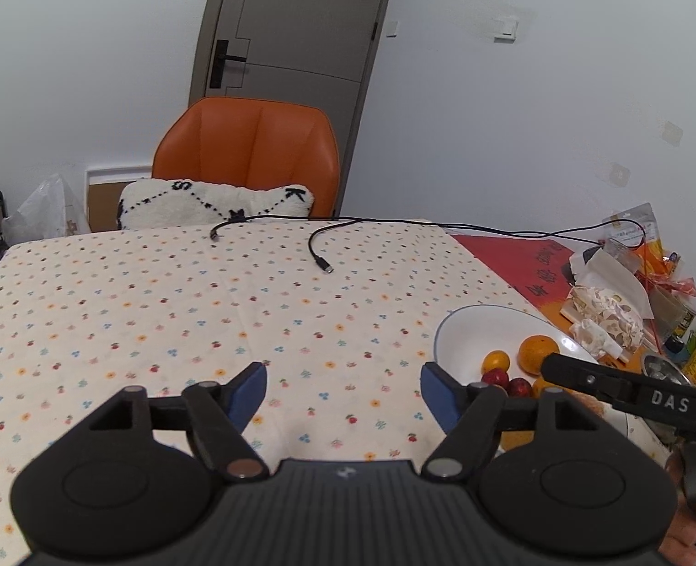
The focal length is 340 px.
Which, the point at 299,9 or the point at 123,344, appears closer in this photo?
the point at 123,344

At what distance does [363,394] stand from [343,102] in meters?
1.682

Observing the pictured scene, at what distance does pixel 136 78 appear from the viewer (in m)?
1.075

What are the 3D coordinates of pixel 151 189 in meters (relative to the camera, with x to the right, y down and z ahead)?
(-0.455, -0.218, 0.675)

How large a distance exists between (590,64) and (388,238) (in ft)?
2.733

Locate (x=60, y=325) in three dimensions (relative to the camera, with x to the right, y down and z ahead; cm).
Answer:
(-25.9, 3.7, 22.3)

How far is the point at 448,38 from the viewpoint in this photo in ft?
3.491

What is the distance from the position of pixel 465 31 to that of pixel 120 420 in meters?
1.447

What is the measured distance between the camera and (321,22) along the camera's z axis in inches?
50.73

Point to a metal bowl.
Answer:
[659, 367]

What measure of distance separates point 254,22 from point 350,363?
158.5cm

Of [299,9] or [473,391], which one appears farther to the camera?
[299,9]

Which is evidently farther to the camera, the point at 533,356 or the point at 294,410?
the point at 533,356

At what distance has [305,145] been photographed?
31.20 inches

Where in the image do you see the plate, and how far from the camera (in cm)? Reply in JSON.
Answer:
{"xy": [458, 335], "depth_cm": 29.3}

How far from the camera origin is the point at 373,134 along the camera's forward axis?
1.588 metres

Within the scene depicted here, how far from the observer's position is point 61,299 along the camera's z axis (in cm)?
24.8

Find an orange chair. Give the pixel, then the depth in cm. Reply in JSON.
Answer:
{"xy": [247, 156], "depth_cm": 81.6}

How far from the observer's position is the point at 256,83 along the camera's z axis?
134.7 centimetres

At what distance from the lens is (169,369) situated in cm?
22.6
